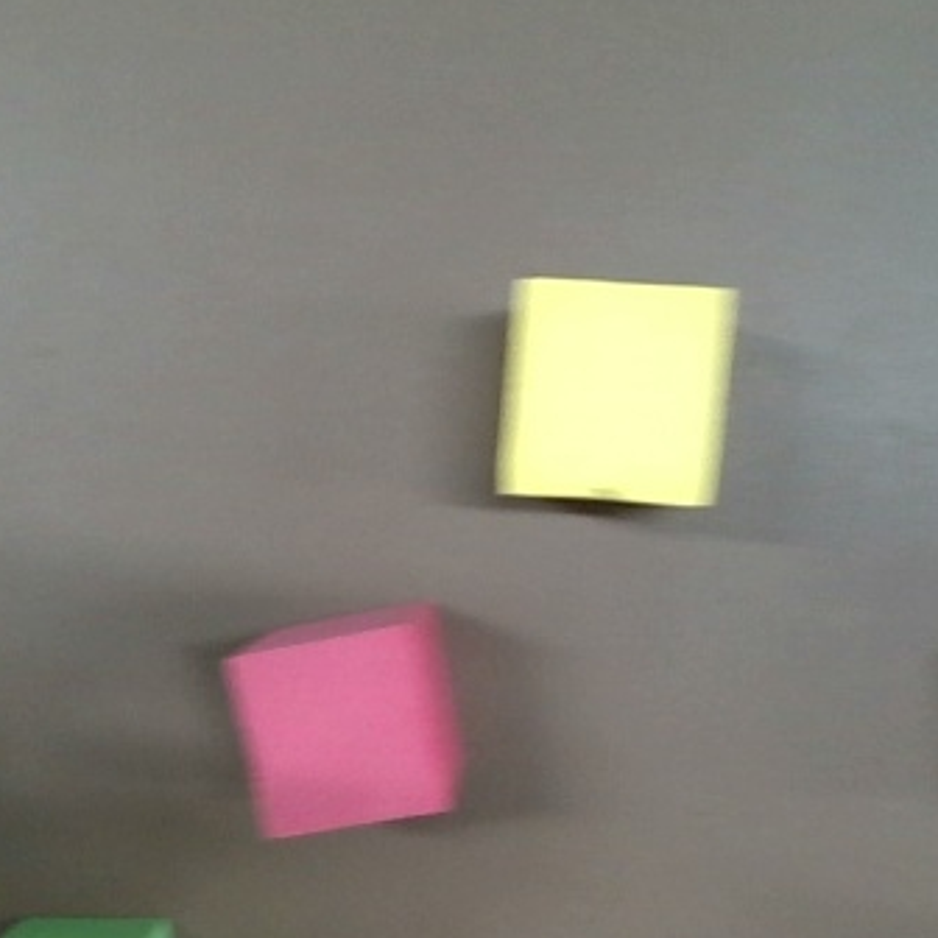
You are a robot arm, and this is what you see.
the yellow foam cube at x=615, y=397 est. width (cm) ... 6.2
